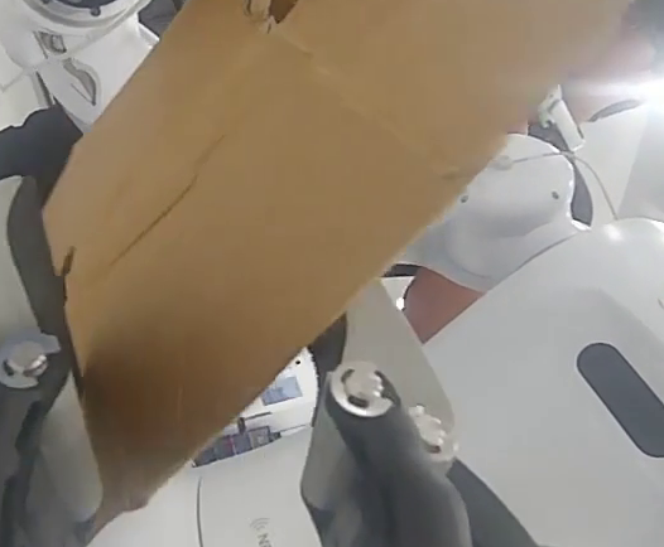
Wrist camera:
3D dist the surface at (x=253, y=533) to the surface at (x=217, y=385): 0.327 meters.
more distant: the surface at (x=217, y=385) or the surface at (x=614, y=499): The surface at (x=614, y=499).
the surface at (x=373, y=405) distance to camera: 0.094 meters.
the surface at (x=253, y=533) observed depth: 0.403 meters.
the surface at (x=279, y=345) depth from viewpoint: 0.111 meters.
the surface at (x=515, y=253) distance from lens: 0.556 meters.
